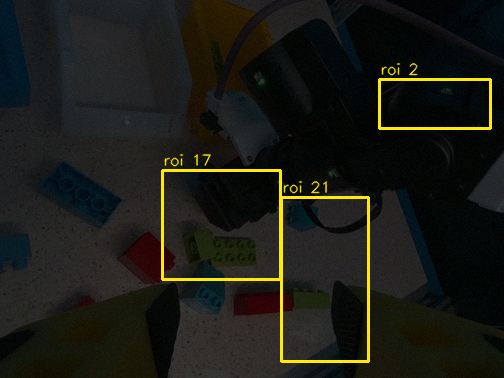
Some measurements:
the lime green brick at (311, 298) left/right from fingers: right: 2.8 inches
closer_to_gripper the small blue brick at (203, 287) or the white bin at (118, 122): the small blue brick
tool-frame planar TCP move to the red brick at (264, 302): right: 0.4 inches, down: 7.9 inches
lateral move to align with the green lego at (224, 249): left: 1.5 inches
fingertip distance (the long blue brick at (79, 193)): 9.9 inches
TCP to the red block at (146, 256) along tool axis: 6.3 inches
